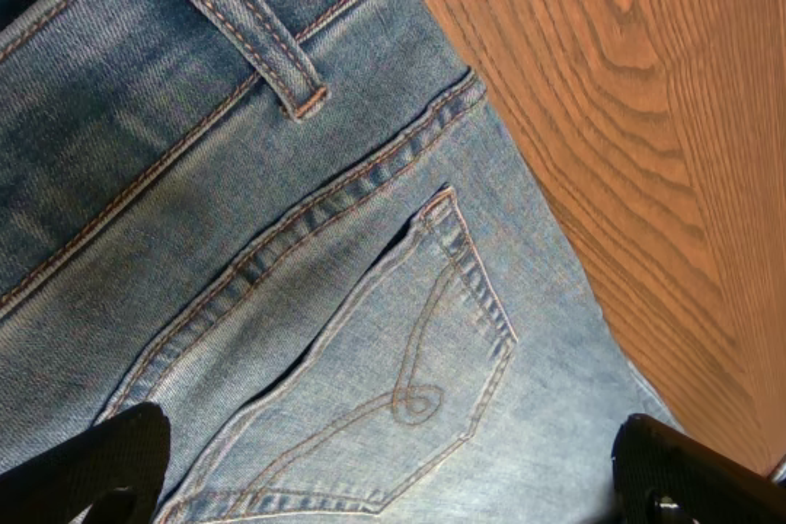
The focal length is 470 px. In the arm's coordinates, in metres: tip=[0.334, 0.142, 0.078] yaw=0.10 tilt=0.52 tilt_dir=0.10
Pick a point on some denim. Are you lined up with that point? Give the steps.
Denim: at (252, 248)
Going straight down, the gripper lands at: (267, 264)
Gap right in the image ≈ -0.004 m
Gap up in the image ≈ 0.006 m
Image right, in the arm's axes = (cos(yaw), sin(yaw)) = (cos(0.10), sin(0.10)) = (0.995, 0.100)
Image up, in the arm's axes = (-sin(yaw), cos(yaw)) = (-0.100, 0.995)
Move = gap right × image right + gap up × image up = -0.004 × (0.995, 0.100) + 0.006 × (-0.100, 0.995) = (-0.005, 0.006) m
New position = tip + move = (0.334, 0.142) + (-0.005, 0.006) = (0.329, 0.148) m
Distance to move = √((-0.005)² + 0.006²) = 0.008 m
Lined up (within 0.02 m)? 0.008 < 0.02, so yes
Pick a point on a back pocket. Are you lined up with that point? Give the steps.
Back pocket: at (374, 409)
Going straight down, the gripper lands at: (267, 264)
Gap right in the image ≈ 0.041 m
Gap up in the image ≈ -0.083 m
Image right, in the arm's axes = (cos(yaw), sin(yaw)) = (cos(0.10), sin(0.10)) = (0.995, 0.100)
Image up, in the arm's axes = (-sin(yaw), cos(yaw)) = (-0.100, 0.995)
Move = gap right × image right + gap up × image up = 0.041 × (0.995, 0.100) + (-0.083) × (-0.100, 0.995) = (0.049, -0.078) m
New position = tip + move = (0.334, 0.142) + (0.049, -0.078) = (0.383, 0.064) m
Distance to move = √(0.049² + (-0.078)²) = 0.092 m
Lined up (within 0.02 m)? 0.092 ≥ 0.02, so no
